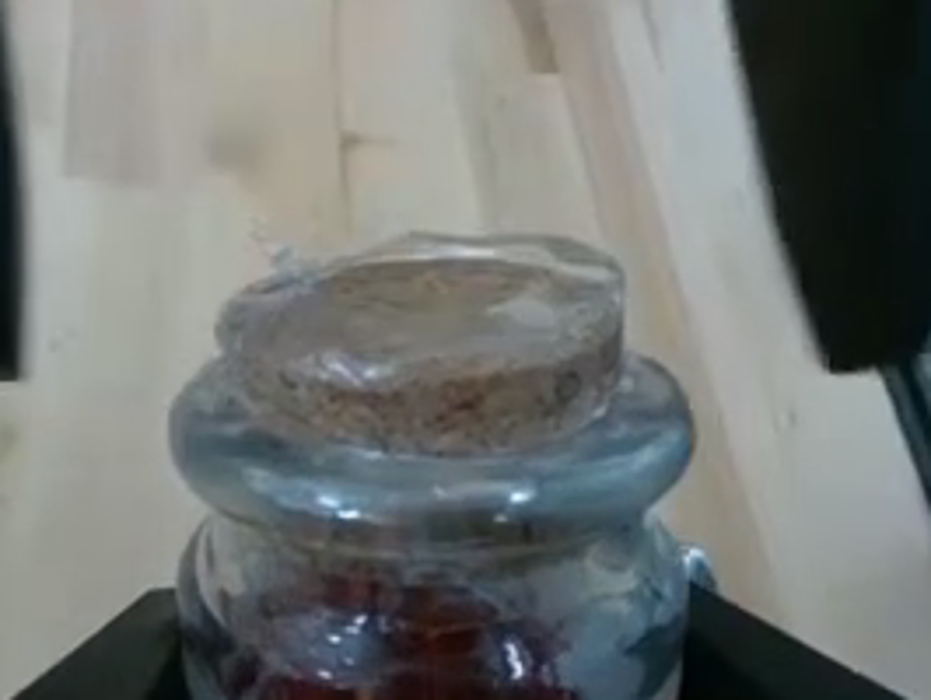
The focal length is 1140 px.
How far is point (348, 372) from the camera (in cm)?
7.3
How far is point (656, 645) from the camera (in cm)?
8.1
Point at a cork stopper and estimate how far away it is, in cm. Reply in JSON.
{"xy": [432, 348], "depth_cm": 7.5}
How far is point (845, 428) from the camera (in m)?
0.366
